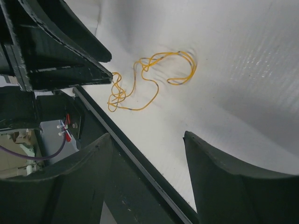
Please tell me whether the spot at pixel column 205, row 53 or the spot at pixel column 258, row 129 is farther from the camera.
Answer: spot at pixel column 205, row 53
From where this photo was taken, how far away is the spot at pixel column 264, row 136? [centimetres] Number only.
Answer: 13.8
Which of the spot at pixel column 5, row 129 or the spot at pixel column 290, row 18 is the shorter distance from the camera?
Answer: spot at pixel column 290, row 18
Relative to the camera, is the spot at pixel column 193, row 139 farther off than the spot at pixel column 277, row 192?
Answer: yes
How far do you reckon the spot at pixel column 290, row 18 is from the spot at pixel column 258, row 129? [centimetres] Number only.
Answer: 7.8
